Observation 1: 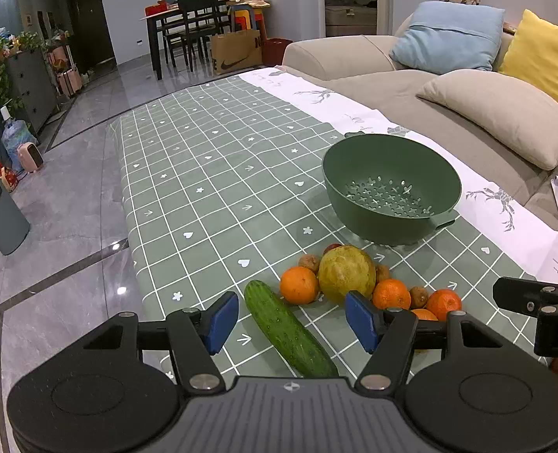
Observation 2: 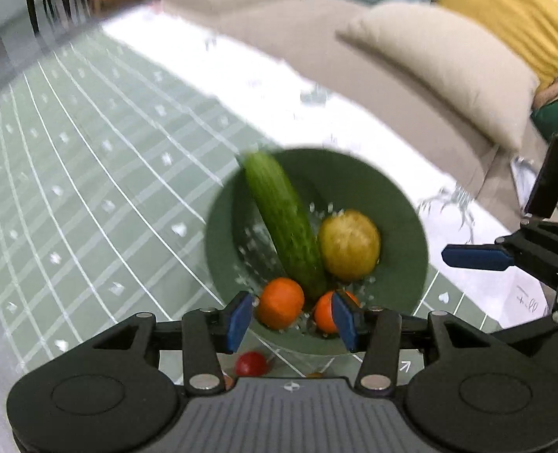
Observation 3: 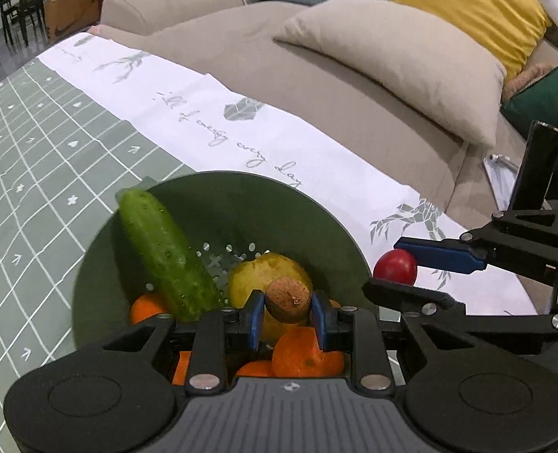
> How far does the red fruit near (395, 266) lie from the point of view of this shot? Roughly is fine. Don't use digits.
fifteen centimetres
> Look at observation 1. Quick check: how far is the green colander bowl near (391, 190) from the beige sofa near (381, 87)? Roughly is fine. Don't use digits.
fifty-one centimetres
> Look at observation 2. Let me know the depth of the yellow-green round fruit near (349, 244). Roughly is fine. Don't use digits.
twenty-six centimetres
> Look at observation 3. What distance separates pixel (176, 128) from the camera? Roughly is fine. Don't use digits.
thirty-four centimetres
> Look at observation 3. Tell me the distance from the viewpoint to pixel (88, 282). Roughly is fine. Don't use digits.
sixteen centimetres
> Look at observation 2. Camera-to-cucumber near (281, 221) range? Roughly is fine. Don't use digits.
twenty-five centimetres
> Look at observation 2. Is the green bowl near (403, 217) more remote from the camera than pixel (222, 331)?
yes
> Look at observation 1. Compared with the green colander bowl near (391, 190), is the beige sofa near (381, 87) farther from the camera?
yes
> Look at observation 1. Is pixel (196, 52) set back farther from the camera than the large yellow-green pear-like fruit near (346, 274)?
yes
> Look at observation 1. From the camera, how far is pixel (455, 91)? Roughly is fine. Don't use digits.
sixty centimetres
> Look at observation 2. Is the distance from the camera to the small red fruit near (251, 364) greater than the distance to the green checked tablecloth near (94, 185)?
no
